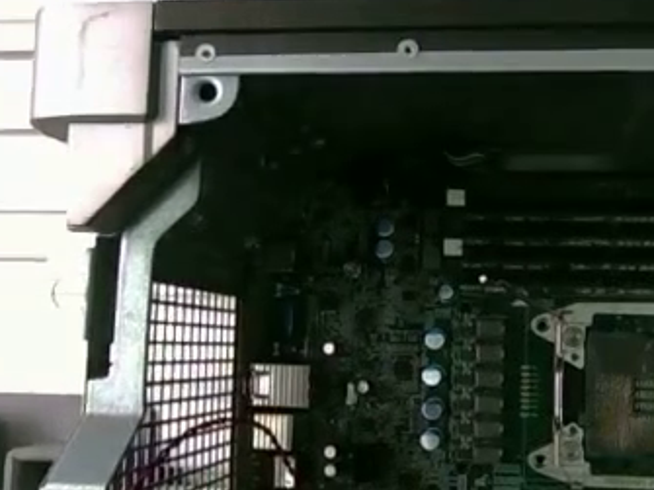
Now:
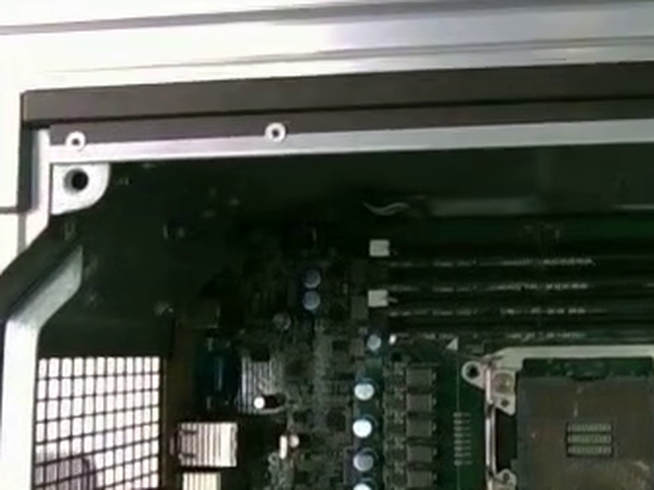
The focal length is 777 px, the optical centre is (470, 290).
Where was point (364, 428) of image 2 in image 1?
[433, 377]
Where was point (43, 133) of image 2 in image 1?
[173, 45]
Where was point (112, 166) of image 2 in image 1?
[240, 78]
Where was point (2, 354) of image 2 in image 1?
[117, 267]
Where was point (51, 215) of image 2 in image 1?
[179, 125]
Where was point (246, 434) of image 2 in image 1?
[317, 378]
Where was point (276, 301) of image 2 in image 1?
[346, 250]
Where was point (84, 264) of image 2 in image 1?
[201, 180]
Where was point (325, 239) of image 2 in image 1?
[396, 190]
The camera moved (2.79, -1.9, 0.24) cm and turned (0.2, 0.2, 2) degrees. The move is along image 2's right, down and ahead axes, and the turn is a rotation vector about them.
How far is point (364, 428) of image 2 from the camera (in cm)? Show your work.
Match in image 1: (433, 377)
Lens distortion: small
With the camera's turn undone = (433, 377) rotated by (-0.2, -0.2, -2) degrees = (433, 381)
Shift in x = 433 - 364 = 69 px
Pixels from centre = 433 - 470 = -37 px
Depth = (focal length * move right - pixels from centre * move ahead) / shift = (777 * 2.79 - (-37) * 0.24) / 69 = (2167.83 - (-8.88)) / 69 = 2176.71 / 69 = 31.5 cm
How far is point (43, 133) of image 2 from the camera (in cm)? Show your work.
Match in image 1: (173, 45)
Lens distortion: small
With the camera's turn undone = (173, 45) rotated by (-0.2, -0.2, -2) degrees = (162, 58)
Shift in x = 162 - 43 = 119 px
Pixels from centre = 162 - 470 = -308 px
Depth = (focal length * move right - pixels from centre * move ahead) / shift = (777 * 2.79 - (-308) * 0.24) / 119 = (2167.83 - (-73.92)) / 119 = 2241.75 / 119 = 18.8 cm
